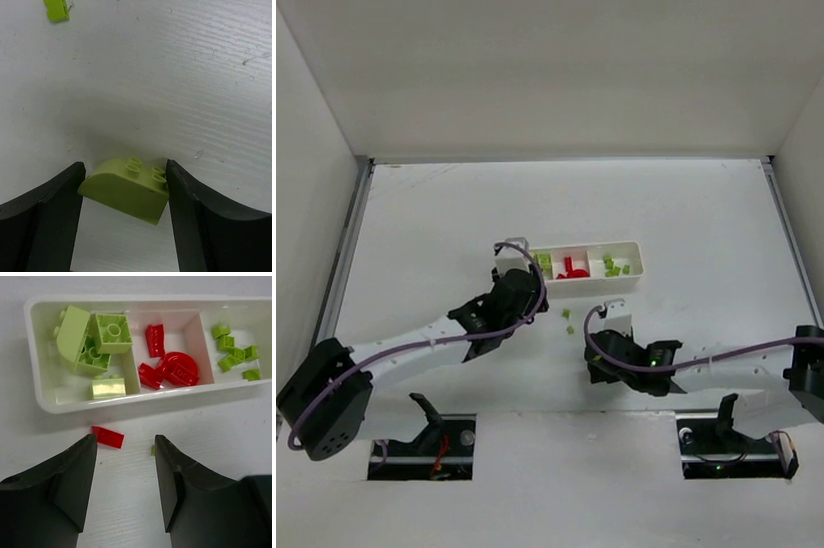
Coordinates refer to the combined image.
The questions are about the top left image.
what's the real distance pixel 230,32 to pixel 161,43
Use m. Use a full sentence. The vector from pixel 230,32 to pixel 161,43 has a length of 0.040 m.
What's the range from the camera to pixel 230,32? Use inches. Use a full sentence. Pixel 230,32 is at a depth of 5.3 in.
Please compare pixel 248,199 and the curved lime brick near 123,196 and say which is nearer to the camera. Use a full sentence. Comparing pixel 248,199 with the curved lime brick near 123,196, the nearer to the camera is the curved lime brick near 123,196.
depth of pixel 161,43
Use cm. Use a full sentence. Pixel 161,43 lies at roughly 14.0 cm from the camera.
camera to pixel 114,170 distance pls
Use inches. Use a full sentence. Pixel 114,170 sits 5.0 in from the camera.
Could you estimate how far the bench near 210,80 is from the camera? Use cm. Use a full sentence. The range from the camera to the bench near 210,80 is 14.1 cm.
